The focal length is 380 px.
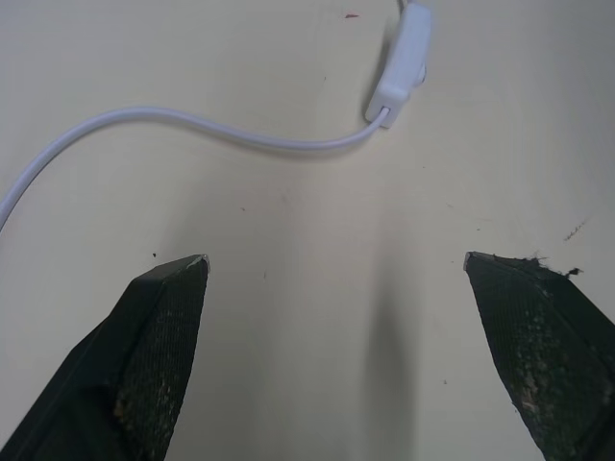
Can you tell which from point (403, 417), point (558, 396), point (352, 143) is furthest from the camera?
point (352, 143)

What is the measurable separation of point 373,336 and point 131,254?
9.6 centimetres

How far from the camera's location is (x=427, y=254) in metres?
0.15

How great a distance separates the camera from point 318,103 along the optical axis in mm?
176

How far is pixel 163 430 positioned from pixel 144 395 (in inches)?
0.47

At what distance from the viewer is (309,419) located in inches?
4.94

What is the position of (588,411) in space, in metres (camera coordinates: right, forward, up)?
(0.045, 0.061, -0.029)

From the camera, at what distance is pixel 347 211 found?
157mm

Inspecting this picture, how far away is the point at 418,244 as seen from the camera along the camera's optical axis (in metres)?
0.15

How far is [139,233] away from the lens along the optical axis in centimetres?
14.8

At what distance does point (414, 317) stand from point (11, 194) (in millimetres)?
166

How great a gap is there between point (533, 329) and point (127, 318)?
77 mm

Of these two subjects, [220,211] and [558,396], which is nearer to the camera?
[558,396]

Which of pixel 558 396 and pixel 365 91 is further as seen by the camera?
pixel 365 91

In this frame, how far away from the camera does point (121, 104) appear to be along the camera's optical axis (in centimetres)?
16.9

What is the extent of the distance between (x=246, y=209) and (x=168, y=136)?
0.161 ft

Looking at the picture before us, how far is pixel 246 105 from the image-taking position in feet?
0.57

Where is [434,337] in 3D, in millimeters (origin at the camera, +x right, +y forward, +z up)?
(47, 139, -39)

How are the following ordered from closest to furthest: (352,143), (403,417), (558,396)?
(558,396) < (403,417) < (352,143)

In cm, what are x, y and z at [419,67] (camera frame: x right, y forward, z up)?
(4.8, 16.0, 7.0)

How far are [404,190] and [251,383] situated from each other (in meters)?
0.10

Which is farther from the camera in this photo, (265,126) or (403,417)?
(265,126)

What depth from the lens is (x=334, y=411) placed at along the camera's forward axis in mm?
128
